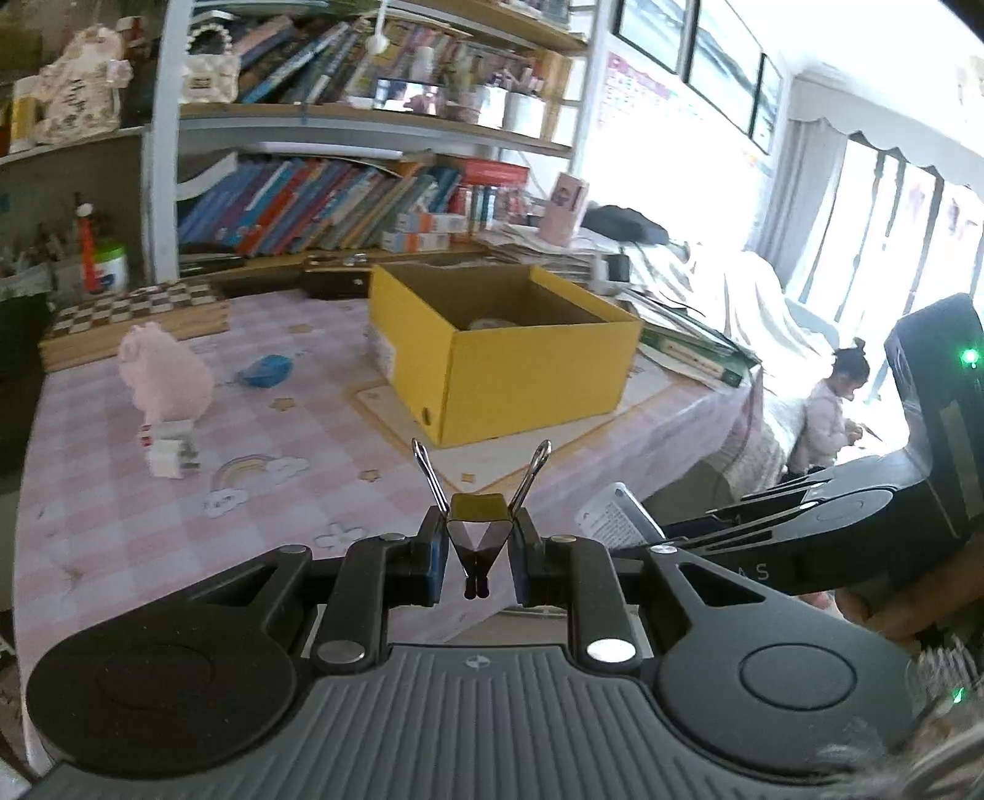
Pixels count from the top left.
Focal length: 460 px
[INFO] direct distance the pink plush pig at (x=163, y=373)–the black binder clip at (x=478, y=542) (millimetres): 365
[INFO] depth at the chessboard (millimetres): 482
[INFO] closer to camera (the open yellow box vs the white charger plug): white charger plug
[INFO] nearer of the pink checked tablecloth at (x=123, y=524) and the black binder clip: black binder clip
[INFO] true width of the open yellow box (millimetres): 263
